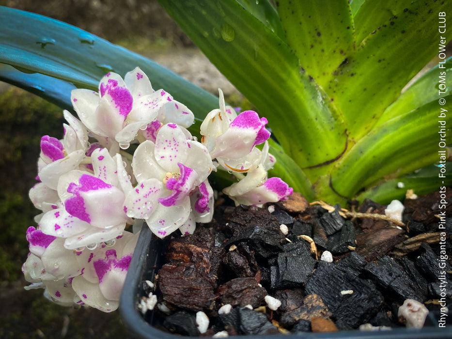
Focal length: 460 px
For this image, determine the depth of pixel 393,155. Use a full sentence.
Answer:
The distance between the lens and pixel 393,155 is 21 centimetres.
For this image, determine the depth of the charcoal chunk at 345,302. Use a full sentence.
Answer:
The distance between the lens and the charcoal chunk at 345,302 is 15 centimetres.
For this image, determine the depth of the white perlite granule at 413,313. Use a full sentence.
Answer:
The distance between the lens and the white perlite granule at 413,313 is 15 centimetres.
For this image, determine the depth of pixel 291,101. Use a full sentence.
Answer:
The distance between the lens and pixel 291,101 is 19 centimetres.
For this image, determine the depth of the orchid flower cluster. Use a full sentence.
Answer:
The distance between the lens and the orchid flower cluster is 17 centimetres.
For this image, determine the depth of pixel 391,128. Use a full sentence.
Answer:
The distance between the lens and pixel 391,128 is 21 centimetres.
